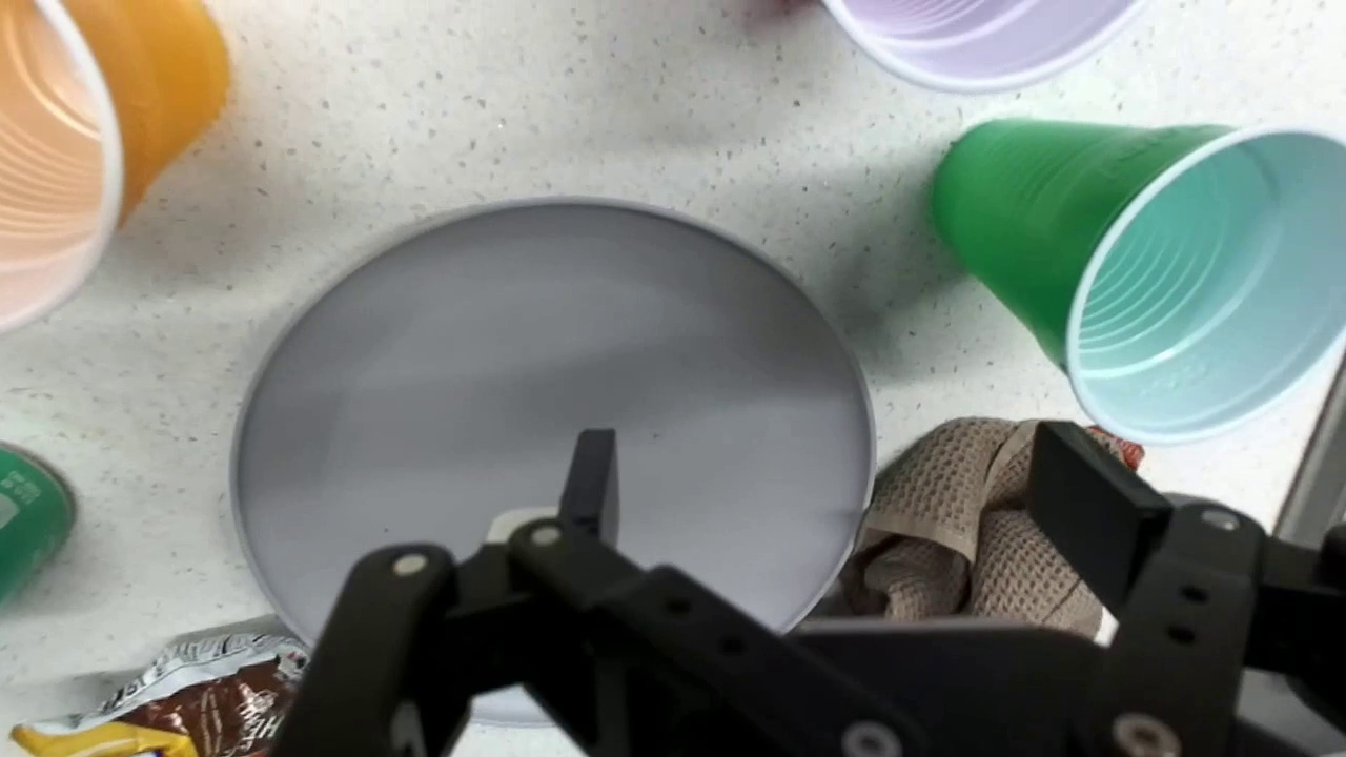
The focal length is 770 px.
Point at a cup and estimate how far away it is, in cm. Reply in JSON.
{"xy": [1151, 238], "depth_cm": 25.6}
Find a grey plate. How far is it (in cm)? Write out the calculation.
Pixel: (553, 319)
Opposite edges: (239, 426), (869, 410)
Size in pixels = √((869 - 239)² + (426 - 410)²) = 630 px
True size ≈ 24.9 cm
Depth = focal length · true size / size in pixels = 770 · 24.9 / 630 = 30.4 cm
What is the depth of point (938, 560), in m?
0.345
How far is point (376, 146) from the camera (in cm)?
26.3
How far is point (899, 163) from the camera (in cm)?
29.6
